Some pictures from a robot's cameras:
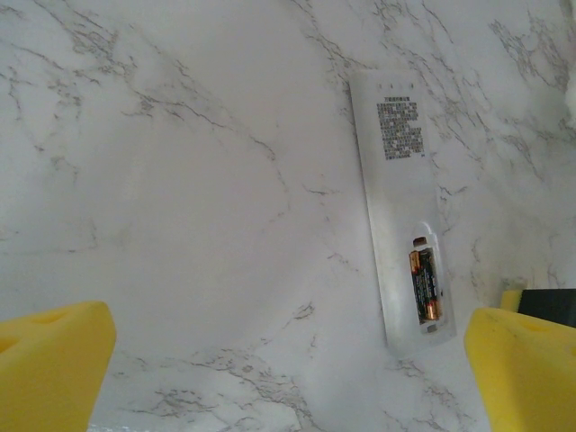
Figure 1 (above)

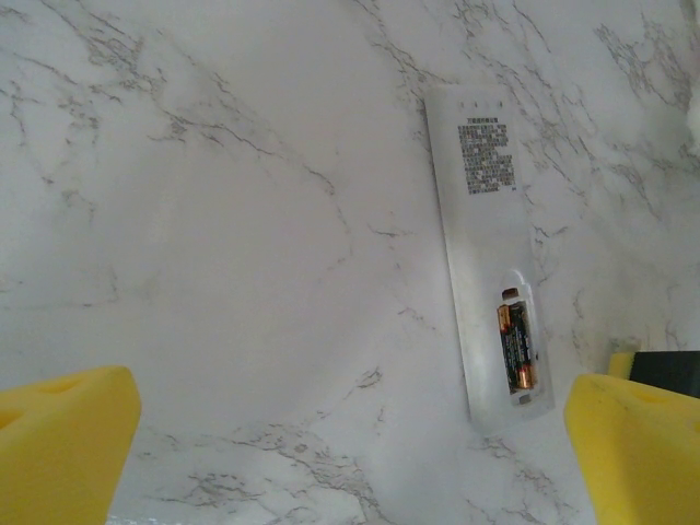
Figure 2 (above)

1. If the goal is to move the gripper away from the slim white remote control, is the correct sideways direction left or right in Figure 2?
Left
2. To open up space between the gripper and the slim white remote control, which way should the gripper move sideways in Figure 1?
Left
